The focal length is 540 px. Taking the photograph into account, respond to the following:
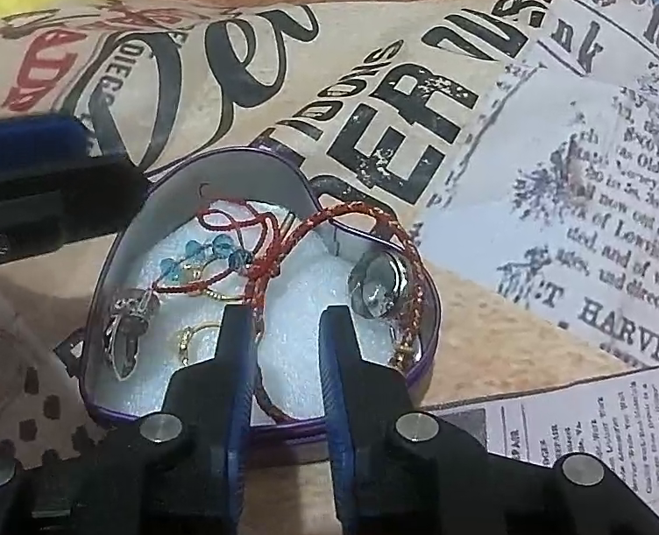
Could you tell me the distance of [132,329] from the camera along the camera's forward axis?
0.15m

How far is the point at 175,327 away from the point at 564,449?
125mm

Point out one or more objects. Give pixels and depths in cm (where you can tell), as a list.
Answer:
- printed newspaper-pattern sheet [602,156]: 21.1 cm
- red-gold braided bracelet [303,228]
- purple heart-shaped tin [131,245]
- silver ring [374,292]
- dark pendant [126,340]: 14.3 cm
- gold ring [199,337]

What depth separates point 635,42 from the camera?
27.5 cm

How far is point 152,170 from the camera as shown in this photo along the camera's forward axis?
230 millimetres

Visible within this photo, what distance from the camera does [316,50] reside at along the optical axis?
273 millimetres

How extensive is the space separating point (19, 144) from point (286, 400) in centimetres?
9.7

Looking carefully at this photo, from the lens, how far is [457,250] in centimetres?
19.5

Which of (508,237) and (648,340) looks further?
(508,237)

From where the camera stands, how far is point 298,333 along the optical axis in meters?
0.15

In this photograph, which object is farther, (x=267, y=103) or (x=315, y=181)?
(x=267, y=103)

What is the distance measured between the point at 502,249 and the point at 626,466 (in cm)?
9.1

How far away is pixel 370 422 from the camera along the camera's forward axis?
0.09 metres

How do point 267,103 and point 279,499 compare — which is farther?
point 267,103

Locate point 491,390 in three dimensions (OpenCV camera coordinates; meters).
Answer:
(0.052, 0.040, 0.167)

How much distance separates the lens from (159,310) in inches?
6.03

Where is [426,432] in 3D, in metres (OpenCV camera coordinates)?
(0.015, 0.026, 0.082)

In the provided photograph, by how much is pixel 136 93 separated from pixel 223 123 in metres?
0.05
